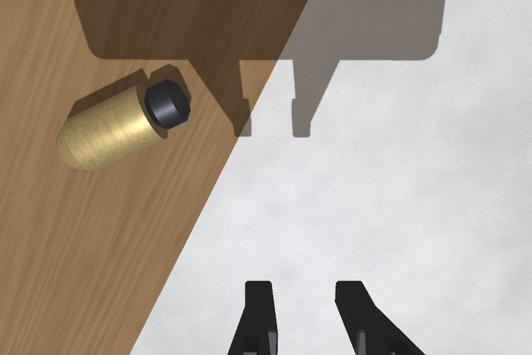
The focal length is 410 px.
Q: Fingertip proximity: pixel (x=19, y=9) or pixel (x=174, y=140)?
(A) pixel (x=19, y=9)
(B) pixel (x=174, y=140)
A: B
Q: Fingertip proximity: pixel (x=476, y=32) or the plug?
(A) the plug
(B) pixel (x=476, y=32)
A: A
